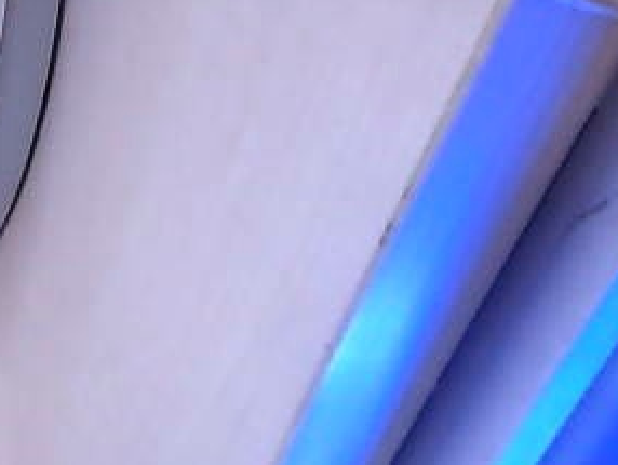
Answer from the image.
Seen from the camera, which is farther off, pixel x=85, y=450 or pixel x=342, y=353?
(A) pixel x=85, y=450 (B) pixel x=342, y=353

A

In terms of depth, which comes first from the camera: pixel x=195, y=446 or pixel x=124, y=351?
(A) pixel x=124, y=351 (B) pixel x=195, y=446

B

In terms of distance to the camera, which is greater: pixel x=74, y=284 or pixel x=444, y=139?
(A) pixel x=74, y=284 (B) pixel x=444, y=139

A

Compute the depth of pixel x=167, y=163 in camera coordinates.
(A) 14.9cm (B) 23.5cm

B

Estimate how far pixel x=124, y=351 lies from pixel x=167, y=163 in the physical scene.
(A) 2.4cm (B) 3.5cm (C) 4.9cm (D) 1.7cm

C

